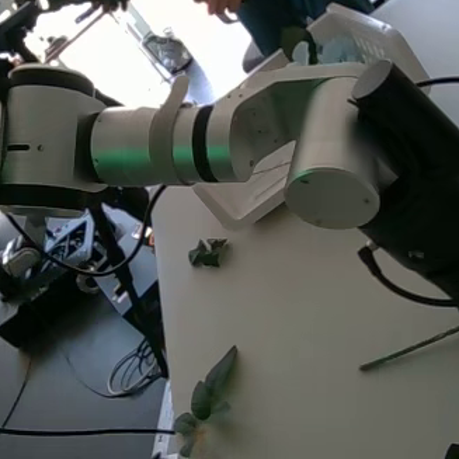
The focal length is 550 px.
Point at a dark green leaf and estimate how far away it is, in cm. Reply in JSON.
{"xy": [201, 403], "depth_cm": 65.4}
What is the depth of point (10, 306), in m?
2.722
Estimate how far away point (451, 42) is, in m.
0.866
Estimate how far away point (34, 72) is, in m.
0.472
